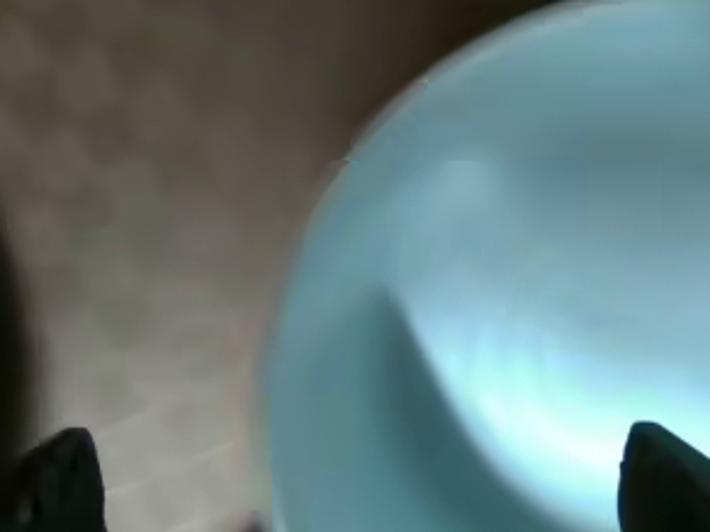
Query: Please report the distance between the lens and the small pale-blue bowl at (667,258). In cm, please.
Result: Looks like 15 centimetres.
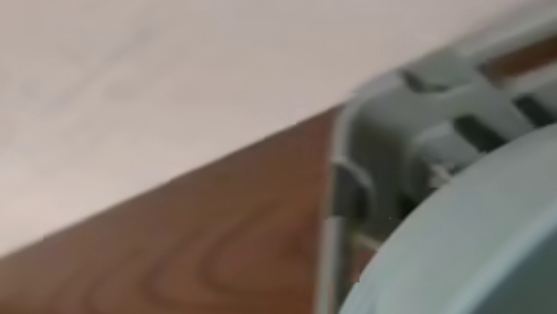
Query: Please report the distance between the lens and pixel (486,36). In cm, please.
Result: Looks like 27 centimetres.
